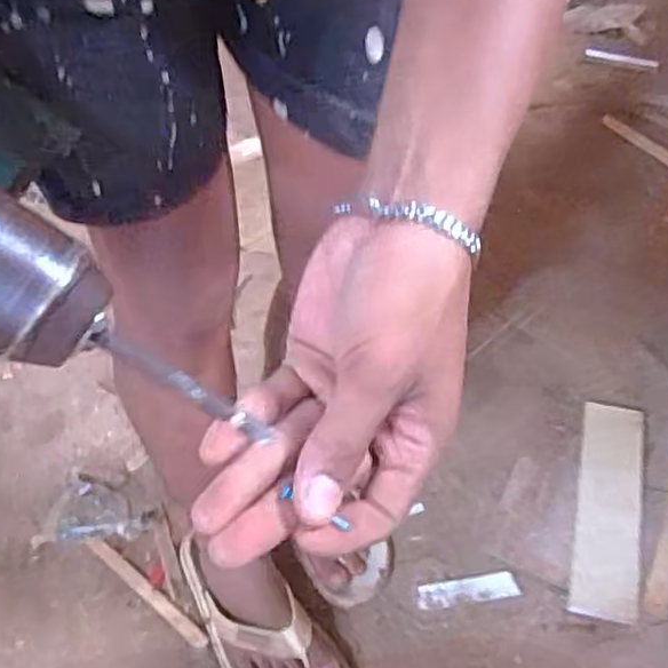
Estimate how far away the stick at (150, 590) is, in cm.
90.2
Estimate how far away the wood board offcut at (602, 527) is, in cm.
99.2
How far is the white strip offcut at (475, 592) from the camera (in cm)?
94.2
